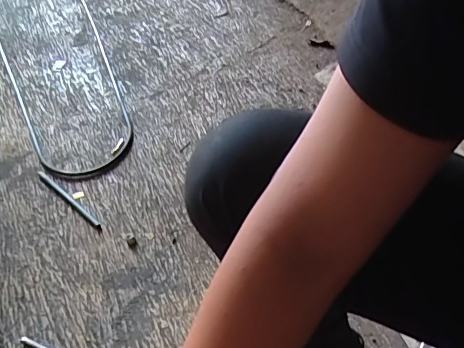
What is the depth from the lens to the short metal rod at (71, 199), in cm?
96.9
